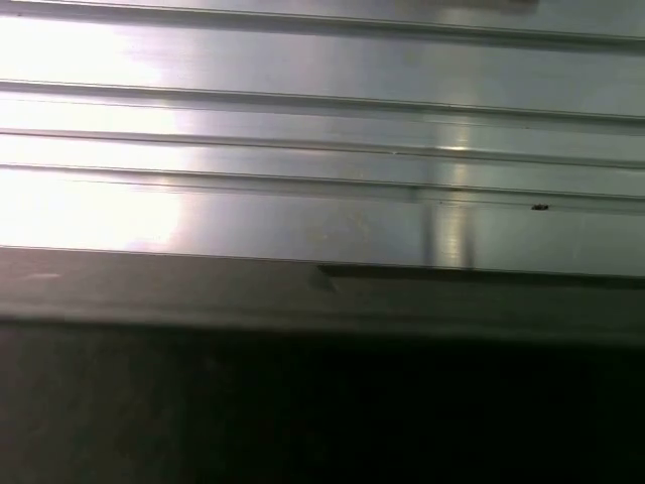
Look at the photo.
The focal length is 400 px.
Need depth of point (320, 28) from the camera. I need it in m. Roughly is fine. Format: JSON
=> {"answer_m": 0.20}
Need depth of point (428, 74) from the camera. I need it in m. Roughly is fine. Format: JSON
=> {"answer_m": 0.20}
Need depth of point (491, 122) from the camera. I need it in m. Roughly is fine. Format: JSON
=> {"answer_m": 0.20}
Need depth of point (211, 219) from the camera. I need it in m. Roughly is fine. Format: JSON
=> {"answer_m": 0.21}
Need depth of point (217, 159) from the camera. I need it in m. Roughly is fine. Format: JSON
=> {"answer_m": 0.20}
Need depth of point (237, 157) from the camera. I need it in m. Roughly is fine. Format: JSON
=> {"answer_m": 0.20}
